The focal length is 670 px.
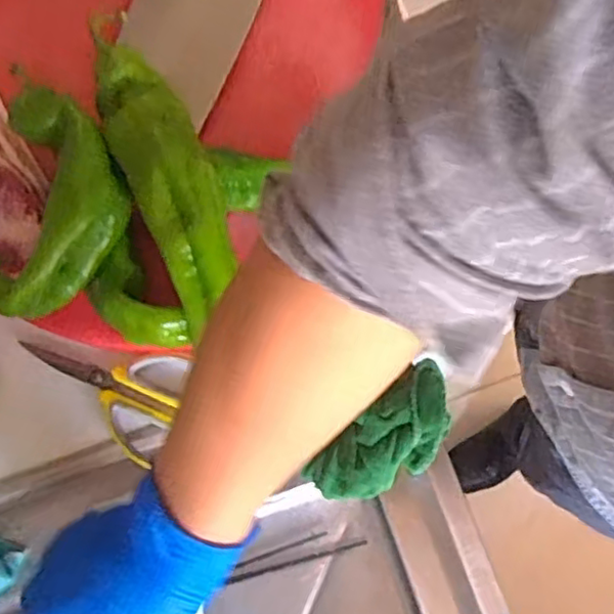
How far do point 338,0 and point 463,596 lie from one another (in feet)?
1.698

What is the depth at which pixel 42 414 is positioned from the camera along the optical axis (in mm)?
591

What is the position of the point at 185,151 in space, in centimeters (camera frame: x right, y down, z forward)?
(-8.1, -10.5, 46.5)

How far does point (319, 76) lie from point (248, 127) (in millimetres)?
73

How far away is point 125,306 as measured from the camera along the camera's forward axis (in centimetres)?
47.8

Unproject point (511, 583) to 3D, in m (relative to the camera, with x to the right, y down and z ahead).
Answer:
(0.451, 0.612, 1.437)

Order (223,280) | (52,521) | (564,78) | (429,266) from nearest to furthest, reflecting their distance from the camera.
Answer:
(564,78) → (429,266) → (223,280) → (52,521)

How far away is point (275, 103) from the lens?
562mm

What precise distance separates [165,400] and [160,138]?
7.83 inches

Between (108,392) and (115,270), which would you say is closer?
(115,270)

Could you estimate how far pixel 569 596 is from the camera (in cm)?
142.0

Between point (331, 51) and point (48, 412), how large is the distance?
1.273 feet

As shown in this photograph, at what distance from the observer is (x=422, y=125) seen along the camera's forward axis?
7.53 inches

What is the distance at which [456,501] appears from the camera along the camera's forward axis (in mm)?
580

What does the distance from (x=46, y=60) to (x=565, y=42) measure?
0.567 metres

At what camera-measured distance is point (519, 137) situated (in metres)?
0.181

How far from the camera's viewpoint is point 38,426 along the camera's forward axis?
586 mm

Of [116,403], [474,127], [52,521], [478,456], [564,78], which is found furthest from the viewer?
[478,456]

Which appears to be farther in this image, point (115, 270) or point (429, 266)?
point (115, 270)

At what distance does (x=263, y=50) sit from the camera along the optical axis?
0.564m

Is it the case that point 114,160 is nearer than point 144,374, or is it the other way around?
point 114,160

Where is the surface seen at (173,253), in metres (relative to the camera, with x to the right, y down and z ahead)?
(-0.089, -0.036, 0.459)

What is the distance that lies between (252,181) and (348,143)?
0.293 meters
